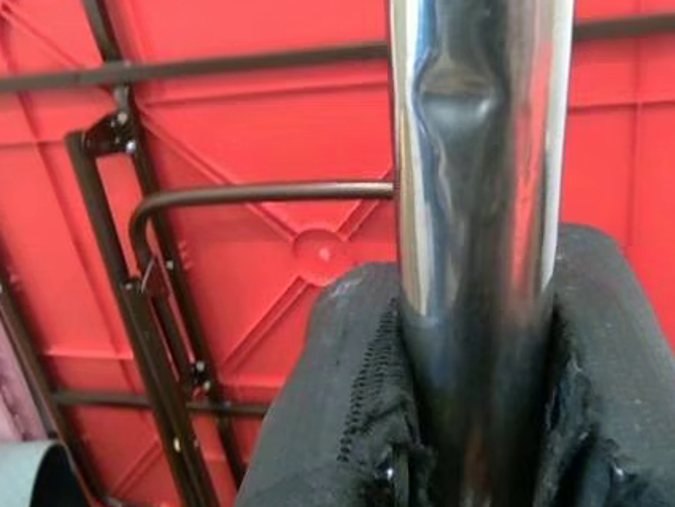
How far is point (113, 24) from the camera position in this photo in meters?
0.624

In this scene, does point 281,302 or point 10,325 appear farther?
point 10,325

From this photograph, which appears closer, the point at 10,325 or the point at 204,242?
the point at 204,242

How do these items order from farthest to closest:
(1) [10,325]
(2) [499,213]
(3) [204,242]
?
(1) [10,325] → (3) [204,242] → (2) [499,213]

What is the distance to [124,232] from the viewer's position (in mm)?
704

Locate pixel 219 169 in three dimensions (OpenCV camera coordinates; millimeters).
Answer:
(-120, -87, 670)

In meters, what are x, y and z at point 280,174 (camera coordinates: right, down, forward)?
(-0.057, -0.080, 0.652)

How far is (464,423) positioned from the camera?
68 mm

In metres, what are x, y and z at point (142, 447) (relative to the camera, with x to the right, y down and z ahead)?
(-0.266, 0.265, 0.923)

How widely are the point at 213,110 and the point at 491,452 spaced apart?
0.608 metres

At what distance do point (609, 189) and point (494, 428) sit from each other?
54.9 centimetres

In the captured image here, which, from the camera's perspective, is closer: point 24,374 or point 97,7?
point 97,7

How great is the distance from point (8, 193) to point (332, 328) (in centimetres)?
80.9

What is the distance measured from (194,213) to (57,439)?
45.6cm

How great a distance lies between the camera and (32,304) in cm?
85.6

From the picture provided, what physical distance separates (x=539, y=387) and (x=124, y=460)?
0.975 m

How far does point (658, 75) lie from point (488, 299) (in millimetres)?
530

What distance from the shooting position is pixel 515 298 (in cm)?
6.4

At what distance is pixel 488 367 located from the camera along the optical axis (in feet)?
0.217

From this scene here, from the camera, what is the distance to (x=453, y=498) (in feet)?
0.237

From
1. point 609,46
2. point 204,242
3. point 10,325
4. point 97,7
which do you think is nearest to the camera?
point 609,46

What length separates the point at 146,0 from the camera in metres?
0.602

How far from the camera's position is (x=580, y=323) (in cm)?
6.6
